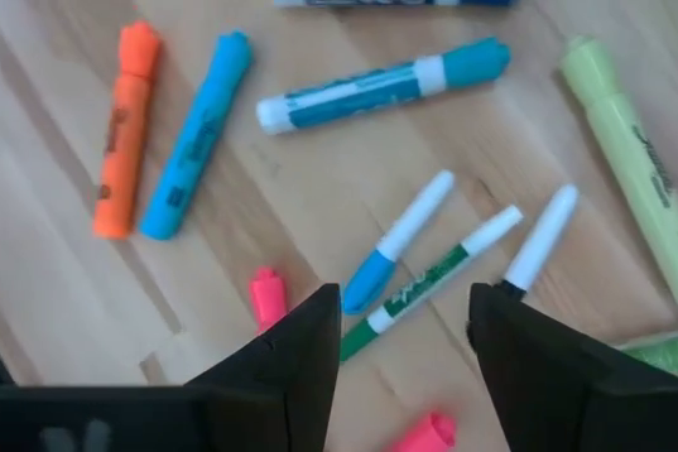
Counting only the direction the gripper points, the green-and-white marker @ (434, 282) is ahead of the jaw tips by 3.1 inches.
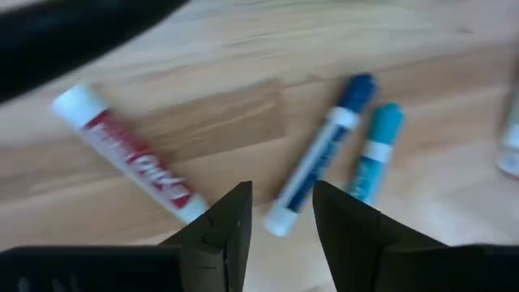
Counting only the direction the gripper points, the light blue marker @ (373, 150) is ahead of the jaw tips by 3.1 inches.
